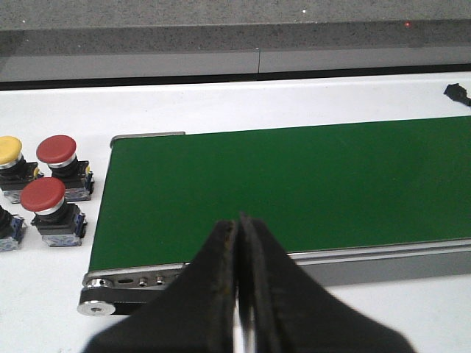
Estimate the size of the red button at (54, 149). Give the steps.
Physical size ≈ 3.7 cm
Edge pixels: (37, 149), (75, 149)
Apparent size = 75 - 37 = 38 px
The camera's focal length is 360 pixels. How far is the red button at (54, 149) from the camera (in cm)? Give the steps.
Depth = focal length × physical size / apparent size = 360 × 3.7 / 38 = 35.1 cm
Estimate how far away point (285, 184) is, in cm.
34.3
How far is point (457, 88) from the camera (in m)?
0.540
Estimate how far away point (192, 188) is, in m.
0.341
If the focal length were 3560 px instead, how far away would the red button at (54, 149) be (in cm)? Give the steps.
Depth = focal length × physical size / apparent size = 3560 × 3.7 / 38 = 346.6 cm
